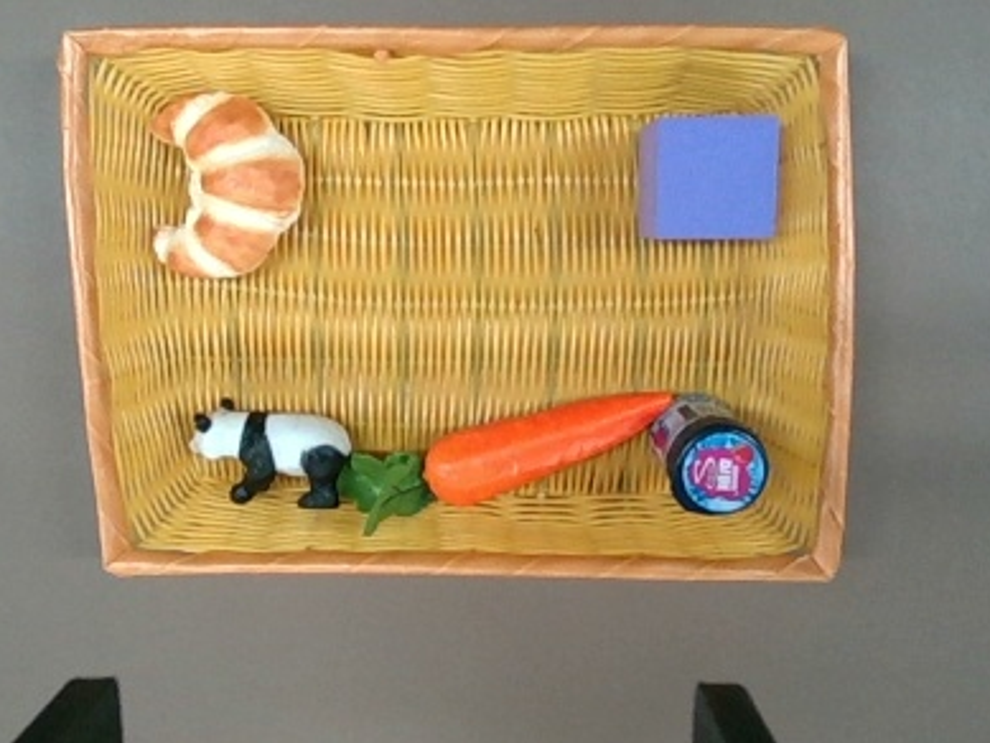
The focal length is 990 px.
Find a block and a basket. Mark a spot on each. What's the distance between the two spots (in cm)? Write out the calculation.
Block: at (706, 187), depth ≈ 49.2 cm
Basket: at (469, 276), depth ≈ 56.2 cm
Gap in the image plane ≈ 12.4 cm
Depth gap = 56.2 − 49.2 = 7.0 cm
Straight-line distance = √(gap in the image plane² + depth gap²) = √(12.4² + 7.0²) = 14.2 cm
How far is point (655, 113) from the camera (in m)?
0.545
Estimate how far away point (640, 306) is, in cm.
56.1
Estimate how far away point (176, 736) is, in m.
0.604
